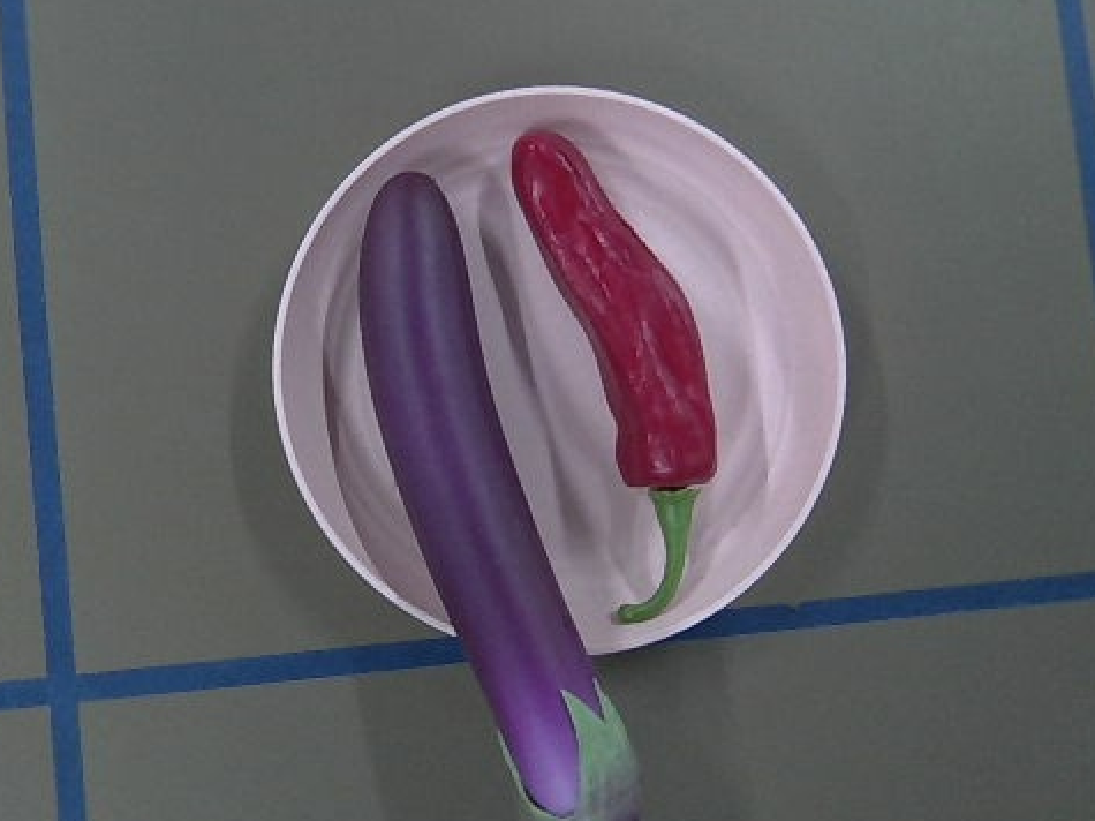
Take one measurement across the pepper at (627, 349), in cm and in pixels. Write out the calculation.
Actual size ≈ 15.5 cm
Edges: (580, 150), (682, 576)
Size in pixels = √((682 - 580)² + (576 - 150)²) = 438 px
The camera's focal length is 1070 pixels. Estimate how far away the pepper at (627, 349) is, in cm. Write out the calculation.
Distance from the camera = focal length · actual size / size in pixels = 1070 · 15.5 / 438 = 37.9 cm
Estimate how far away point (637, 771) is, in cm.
33.3
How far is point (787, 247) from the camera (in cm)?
38.2
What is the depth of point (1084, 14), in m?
0.417
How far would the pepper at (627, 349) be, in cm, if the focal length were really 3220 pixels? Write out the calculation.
Distance from the camera = focal length · actual size / size in pixels = 3220 · 15.5 / 438 = 113.9 cm
